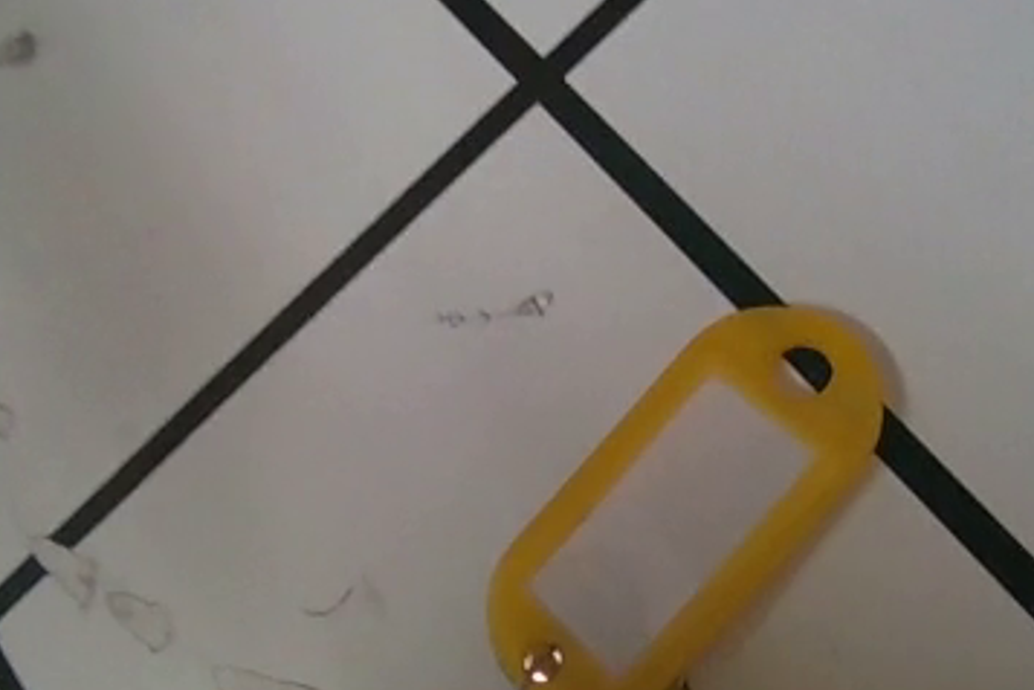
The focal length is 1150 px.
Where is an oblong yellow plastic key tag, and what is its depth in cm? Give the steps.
Pixel: (684, 503)
Edges: (549, 668), (853, 325)
Apparent span = √((853 − 549)² + (668 − 325)²) = 458 px
True span ≈ 4.7 cm
Depth = focal length × true span / apparent span = 1150 × 4.7 / 458 = 11.8 cm
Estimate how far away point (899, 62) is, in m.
0.119
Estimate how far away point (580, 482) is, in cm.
12.3
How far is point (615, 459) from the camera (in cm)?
12.2
